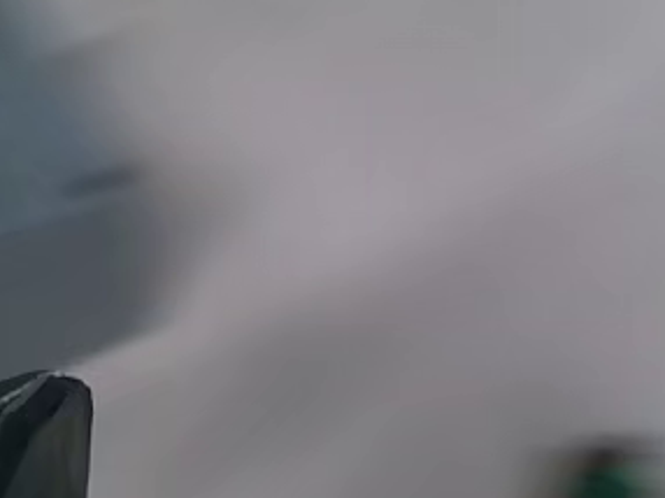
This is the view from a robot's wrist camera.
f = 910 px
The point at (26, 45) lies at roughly 0.200 m from the camera.
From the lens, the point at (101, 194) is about 0.181 m away.
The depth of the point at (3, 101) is 0.191 m.
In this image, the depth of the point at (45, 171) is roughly 0.182 m.
